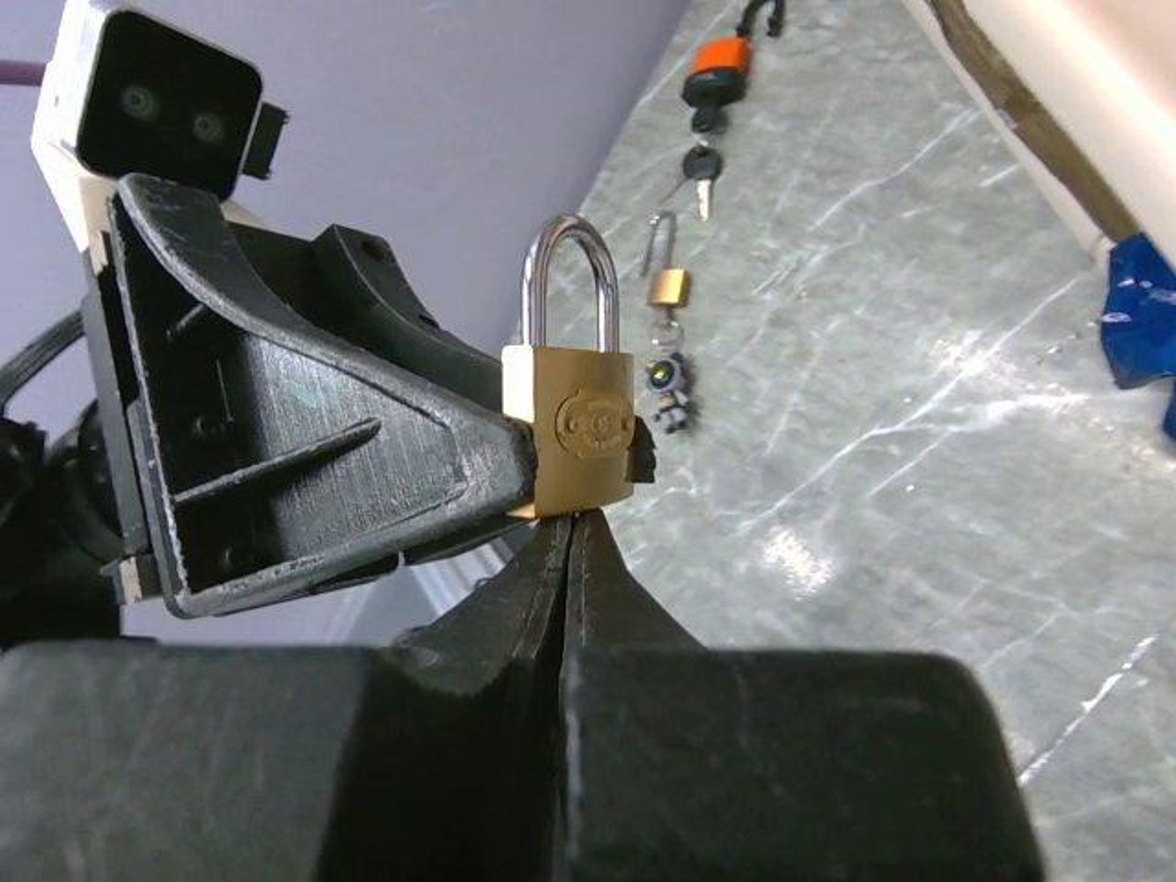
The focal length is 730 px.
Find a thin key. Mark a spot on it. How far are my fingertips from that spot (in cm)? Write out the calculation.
Where the fingertips would meet: at (575, 527), depth ≈ 14.9 cm
Thin key: at (704, 160), depth ≈ 53.6 cm
Forward = object depth - fingertip depth = 53.6 - 14.9 = 38.7 cm
Right of the fingertips ≈ 8.2 cm
Down from the fingertips ≈ -22.4 cm
Total distance = √(forward² + right² + down²) = √(38.7² + 8.2² + (-22.4)²) = 45.5 cm
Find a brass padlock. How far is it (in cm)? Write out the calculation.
Location: (574, 394)
Edges: (562, 215), (573, 509)
Apparent span = √((573 - 562)² + (509 - 215)²) = 294 px
Actual span ≈ 5.6 cm
Depth = focal length × actual span / apparent span = 730 × 5.6 / 294 = 13.9 cm
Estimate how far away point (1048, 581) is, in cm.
34.3
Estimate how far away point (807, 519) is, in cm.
43.5
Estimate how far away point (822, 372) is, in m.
0.446
